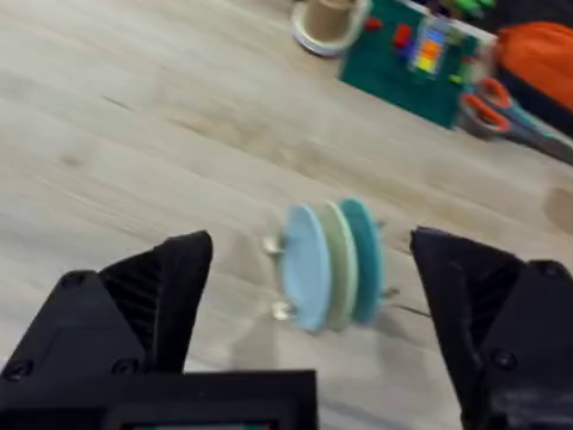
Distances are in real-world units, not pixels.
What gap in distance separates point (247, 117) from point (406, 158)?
19.9 cm

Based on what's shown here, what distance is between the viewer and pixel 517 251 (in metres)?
0.507

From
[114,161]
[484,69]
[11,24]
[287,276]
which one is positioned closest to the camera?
[287,276]

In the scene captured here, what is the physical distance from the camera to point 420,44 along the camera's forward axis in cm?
49.8

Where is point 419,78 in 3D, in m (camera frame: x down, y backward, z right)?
(-0.180, -0.564, 0.175)

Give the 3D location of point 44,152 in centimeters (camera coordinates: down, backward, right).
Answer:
(-6.7, -48.0, -25.8)

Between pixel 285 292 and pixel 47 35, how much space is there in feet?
1.339

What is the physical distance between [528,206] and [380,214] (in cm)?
19.3

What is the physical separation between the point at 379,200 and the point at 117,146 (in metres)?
0.301

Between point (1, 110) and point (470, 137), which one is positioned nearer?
point (1, 110)

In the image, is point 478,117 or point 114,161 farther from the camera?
point 478,117

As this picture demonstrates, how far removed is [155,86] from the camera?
1.703ft

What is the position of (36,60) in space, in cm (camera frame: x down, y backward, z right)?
(-17.7, -51.1, -28.5)

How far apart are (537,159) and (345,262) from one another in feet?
1.172

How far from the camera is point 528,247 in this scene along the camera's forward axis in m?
0.509

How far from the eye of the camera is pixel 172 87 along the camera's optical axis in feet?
1.709

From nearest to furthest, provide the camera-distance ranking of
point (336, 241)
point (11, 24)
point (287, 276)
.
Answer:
point (336, 241) → point (287, 276) → point (11, 24)

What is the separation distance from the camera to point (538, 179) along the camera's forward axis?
21.26 inches

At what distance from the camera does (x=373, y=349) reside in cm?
45.2

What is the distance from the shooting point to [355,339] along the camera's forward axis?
0.454 meters

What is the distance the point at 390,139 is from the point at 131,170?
1.000 ft

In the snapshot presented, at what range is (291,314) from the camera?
16.58 inches

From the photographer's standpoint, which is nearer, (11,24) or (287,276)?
(287,276)
